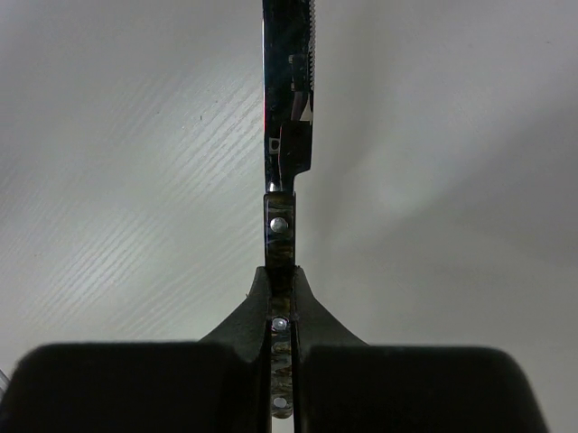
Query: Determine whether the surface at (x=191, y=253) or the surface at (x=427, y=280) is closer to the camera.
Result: The surface at (x=427, y=280) is closest.
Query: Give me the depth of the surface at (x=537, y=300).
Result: Its depth is about 0.170 m.
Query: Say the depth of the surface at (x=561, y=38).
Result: About 0.139 m.
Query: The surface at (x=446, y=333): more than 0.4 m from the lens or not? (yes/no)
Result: No.
